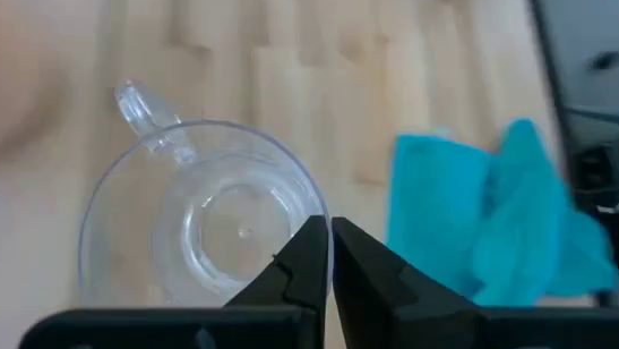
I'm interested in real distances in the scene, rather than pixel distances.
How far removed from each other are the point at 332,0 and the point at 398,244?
262 millimetres

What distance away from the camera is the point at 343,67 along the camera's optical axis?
1.232ft

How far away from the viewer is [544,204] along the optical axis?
1.117 ft

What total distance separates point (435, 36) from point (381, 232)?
0.223 m

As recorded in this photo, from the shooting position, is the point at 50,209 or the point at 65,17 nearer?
the point at 50,209

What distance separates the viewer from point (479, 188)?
35.8 centimetres

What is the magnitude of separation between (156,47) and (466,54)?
12.80 inches

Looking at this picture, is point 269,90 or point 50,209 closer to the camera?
point 50,209

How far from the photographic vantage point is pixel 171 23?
355mm

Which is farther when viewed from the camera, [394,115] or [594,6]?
[594,6]

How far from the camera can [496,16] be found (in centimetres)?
42.0

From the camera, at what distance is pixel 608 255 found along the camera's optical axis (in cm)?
37.6

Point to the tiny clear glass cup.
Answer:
(201, 227)

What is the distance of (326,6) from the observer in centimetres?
38.7

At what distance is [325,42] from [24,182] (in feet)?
0.967

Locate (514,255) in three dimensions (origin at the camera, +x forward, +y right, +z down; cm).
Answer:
(32.4, 17.7, 7.0)

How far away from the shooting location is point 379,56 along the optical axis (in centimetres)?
38.5

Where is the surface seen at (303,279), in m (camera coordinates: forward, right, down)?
(0.068, -0.001, 0.019)
